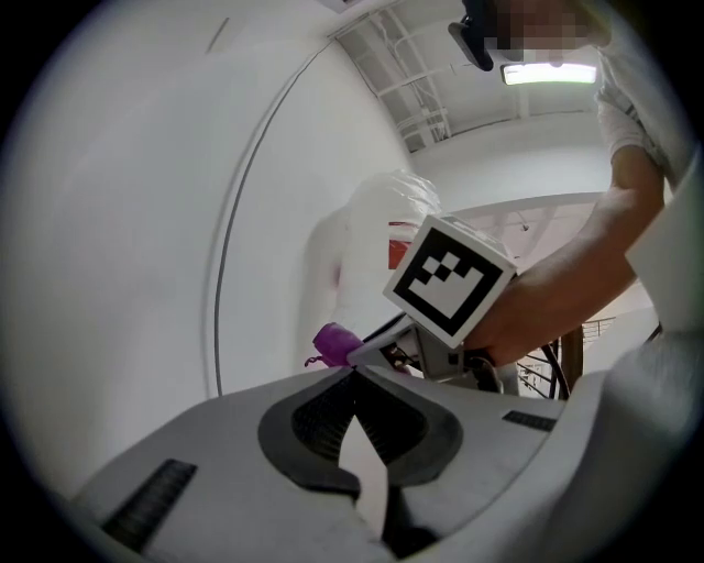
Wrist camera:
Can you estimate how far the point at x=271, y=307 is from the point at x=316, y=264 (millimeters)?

144 mm

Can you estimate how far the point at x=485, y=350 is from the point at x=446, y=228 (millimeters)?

103 mm

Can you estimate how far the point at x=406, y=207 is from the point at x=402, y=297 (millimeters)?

275 mm

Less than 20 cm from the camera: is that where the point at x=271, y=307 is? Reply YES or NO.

NO

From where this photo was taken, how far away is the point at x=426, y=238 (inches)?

4.0 in

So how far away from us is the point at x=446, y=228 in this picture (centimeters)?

9.4 cm

